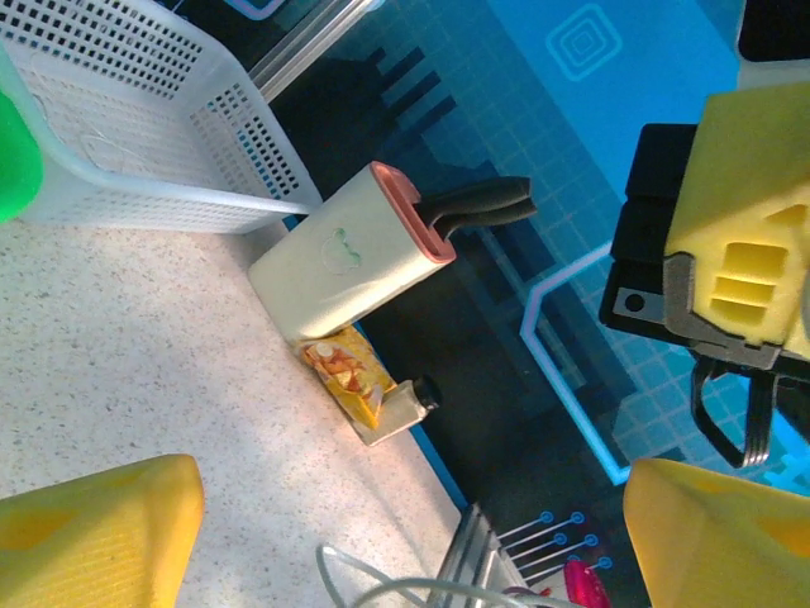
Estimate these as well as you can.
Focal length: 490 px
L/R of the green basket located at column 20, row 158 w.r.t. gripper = left
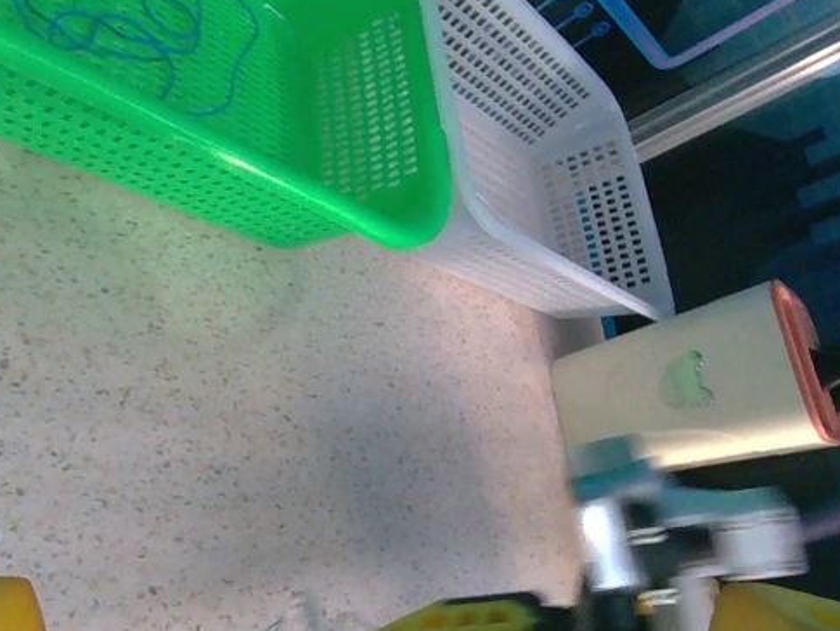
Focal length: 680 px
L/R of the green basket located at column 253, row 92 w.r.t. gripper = left
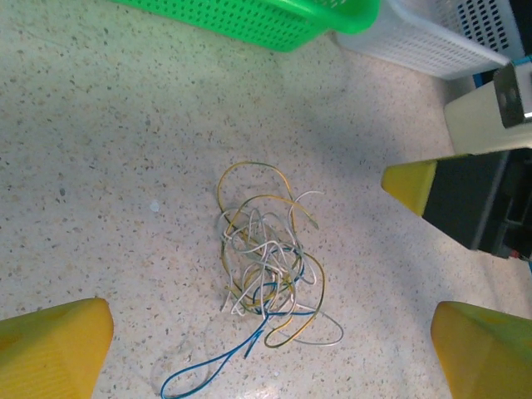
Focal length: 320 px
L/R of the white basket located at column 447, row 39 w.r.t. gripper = right
